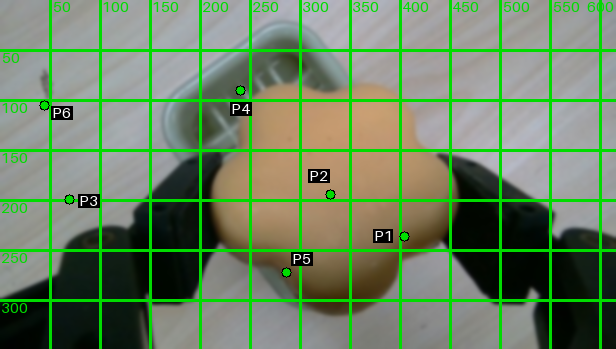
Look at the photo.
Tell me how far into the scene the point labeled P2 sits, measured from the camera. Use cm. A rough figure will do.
7 cm
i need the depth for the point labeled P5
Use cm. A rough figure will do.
7 cm
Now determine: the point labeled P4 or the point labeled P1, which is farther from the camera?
the point labeled P4
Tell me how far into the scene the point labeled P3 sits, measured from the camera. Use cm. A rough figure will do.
17 cm
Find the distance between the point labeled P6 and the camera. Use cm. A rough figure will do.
17 cm
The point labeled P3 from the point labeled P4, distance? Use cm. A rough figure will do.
11 cm
